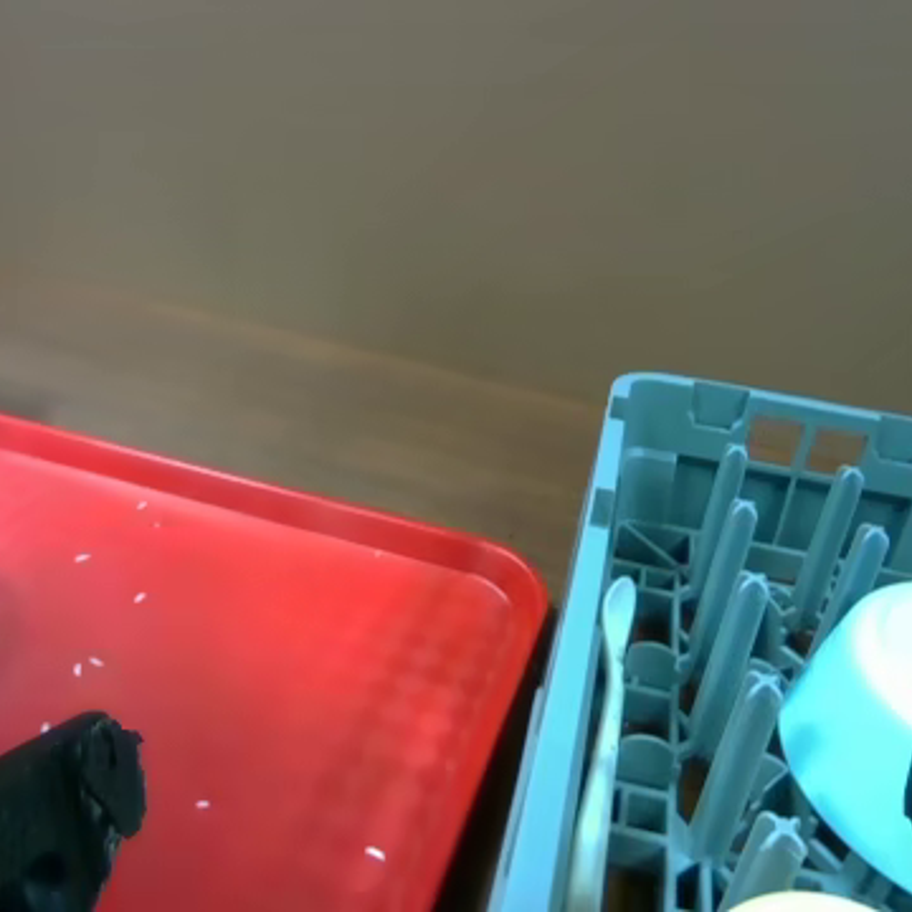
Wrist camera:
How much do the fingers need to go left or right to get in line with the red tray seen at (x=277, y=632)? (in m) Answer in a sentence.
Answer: The left/right displacement of the red tray seen at (x=277, y=632) relative to the tool tip is 0.109 meters to the left.
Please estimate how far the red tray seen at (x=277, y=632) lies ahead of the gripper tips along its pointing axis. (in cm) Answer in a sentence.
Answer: Looking down the gripper's axis, the fingertips are behind the red tray seen at (x=277, y=632) by 22.7 centimeters.
